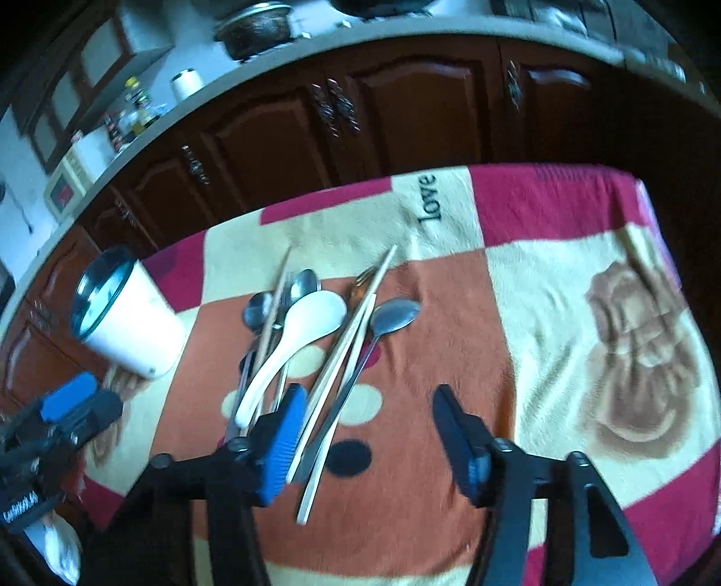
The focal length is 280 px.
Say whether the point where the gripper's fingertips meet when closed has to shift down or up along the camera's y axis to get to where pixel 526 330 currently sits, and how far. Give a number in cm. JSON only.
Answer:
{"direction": "up", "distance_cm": 2.8}

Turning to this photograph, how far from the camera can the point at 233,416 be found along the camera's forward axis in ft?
0.714

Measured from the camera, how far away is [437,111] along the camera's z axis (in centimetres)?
48.9

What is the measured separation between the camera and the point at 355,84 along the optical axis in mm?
448

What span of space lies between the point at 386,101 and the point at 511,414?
645 millimetres

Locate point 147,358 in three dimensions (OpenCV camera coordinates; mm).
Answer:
(-247, 43, 246)

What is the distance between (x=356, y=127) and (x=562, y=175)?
495 millimetres

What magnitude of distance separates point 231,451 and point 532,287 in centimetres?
25.0

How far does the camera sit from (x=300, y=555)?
0.453 feet

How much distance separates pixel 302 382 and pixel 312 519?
0.112 m

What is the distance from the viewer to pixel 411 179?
267mm

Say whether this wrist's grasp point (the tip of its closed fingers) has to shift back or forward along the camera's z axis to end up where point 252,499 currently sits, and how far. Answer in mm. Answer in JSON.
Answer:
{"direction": "back", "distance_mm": 68}

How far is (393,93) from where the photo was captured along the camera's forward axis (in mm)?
463

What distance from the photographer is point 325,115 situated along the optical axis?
1.687ft

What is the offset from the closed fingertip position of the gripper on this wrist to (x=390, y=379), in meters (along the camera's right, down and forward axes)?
(0.019, 0.008, 0.076)

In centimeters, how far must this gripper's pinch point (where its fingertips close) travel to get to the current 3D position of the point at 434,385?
8.3

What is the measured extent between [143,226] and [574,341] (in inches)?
47.22

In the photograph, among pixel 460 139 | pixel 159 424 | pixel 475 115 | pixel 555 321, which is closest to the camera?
pixel 555 321

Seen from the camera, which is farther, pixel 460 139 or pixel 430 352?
pixel 460 139

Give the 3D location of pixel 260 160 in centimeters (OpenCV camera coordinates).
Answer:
(-27.0, -42.2, 60.8)

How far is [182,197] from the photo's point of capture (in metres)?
0.678

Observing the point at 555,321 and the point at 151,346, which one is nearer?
the point at 555,321

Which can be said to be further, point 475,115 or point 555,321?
point 475,115

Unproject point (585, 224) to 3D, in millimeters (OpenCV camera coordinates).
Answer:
(242, -105, 218)

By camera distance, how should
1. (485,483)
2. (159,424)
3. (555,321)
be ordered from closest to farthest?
(485,483), (555,321), (159,424)

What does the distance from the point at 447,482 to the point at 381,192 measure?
27.2 centimetres

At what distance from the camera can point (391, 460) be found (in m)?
0.169
